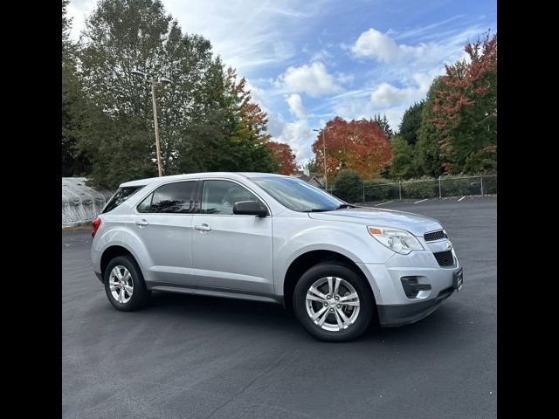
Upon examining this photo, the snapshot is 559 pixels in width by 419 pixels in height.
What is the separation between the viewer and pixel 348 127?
4484cm

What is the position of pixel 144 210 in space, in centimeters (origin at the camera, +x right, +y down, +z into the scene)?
(-180, 2, 597)

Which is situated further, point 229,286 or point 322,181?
point 322,181

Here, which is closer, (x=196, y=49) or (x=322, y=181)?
(x=196, y=49)

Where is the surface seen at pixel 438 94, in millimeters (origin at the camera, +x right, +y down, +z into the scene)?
(14223, -10249, 40031)

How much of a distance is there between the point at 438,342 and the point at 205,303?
3248 mm

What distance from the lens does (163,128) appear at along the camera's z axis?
27625 millimetres

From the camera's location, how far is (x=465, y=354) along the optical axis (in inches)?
160

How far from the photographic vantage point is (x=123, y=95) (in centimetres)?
2817

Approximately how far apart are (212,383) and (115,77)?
27953 millimetres

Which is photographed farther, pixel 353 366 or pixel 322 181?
pixel 322 181

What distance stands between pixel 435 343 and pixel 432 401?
4.06ft

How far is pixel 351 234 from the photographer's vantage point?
176 inches

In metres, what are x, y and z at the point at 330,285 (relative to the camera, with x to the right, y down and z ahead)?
(0.52, 0.76, 4.54)

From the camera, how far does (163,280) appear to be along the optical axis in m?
5.64

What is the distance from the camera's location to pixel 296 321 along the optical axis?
532 cm

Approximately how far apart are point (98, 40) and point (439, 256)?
1154 inches

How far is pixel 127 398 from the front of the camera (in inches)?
137

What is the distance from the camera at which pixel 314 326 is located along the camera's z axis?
459cm

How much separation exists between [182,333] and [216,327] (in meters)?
0.39

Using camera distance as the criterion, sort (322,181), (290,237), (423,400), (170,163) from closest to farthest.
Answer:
(423,400) → (290,237) → (170,163) → (322,181)

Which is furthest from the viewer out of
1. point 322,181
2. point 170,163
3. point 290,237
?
point 322,181

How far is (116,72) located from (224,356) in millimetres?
27479
